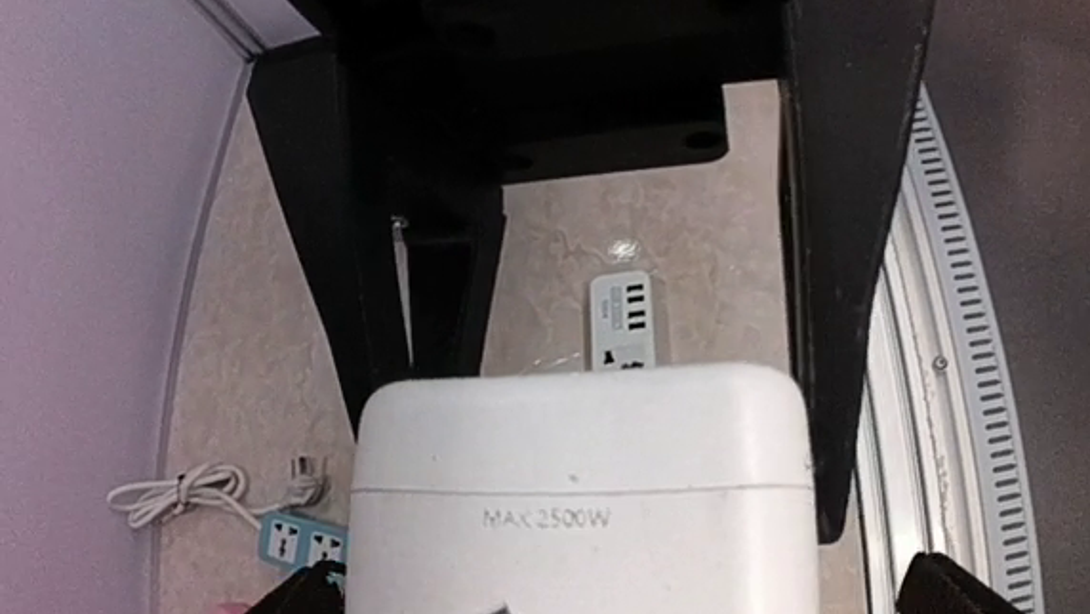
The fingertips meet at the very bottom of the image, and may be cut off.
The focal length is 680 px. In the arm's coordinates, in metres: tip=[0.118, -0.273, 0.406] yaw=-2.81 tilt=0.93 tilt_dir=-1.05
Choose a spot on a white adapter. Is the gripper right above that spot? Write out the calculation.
White adapter: at (585, 548)
Where the gripper would land: (619, 605)
Gap right in the image ≈ 0.007 m (measured parallel to the ground, though from here the point appears left of the landing spot)
Gap up in the image ≈ 0.008 m
Image right, in the arm's axes = (cos(yaw), sin(yaw)) = (cos(-2.81), sin(-2.81)) = (-0.946, -0.326)
Image up, in the arm's axes = (-sin(yaw), cos(yaw)) = (0.326, -0.946)
Move = gap right · image right + gap up · image up = 0.007 · (-0.946, -0.326) + 0.008 · (0.326, -0.946) = (-0.004, -0.010) m
New position = tip + move = (0.118, -0.273) + (-0.004, -0.010) = (0.114, -0.283) m
Length of the move = √((-0.004)² + (-0.010)²) = 0.011 m
Lined up (within 0.02 m)? 0.011 < 0.02, so yes
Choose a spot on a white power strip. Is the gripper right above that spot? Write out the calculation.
White power strip: at (620, 298)
Where the gripper would land: (619, 605)
Gap right in the image ≈ -0.090 m
Gap up in the image ≈ 0.214 m
Image right, in the arm's axes = (cos(yaw), sin(yaw)) = (cos(-2.81), sin(-2.81)) = (-0.946, -0.326)
Image up, in the arm's axes = (-sin(yaw), cos(yaw)) = (0.326, -0.946)
Move = gap right · image right + gap up · image up = -0.090 · (-0.946, -0.326) + 0.214 · (0.326, -0.946) = (0.155, -0.173) m
New position = tip + move = (0.118, -0.273) + (0.155, -0.173) = (0.273, -0.446) m
Length of the move = √(0.155² + (-0.173)²) = 0.232 m
Lined up (within 0.02 m)? 0.232 ≥ 0.02, so no
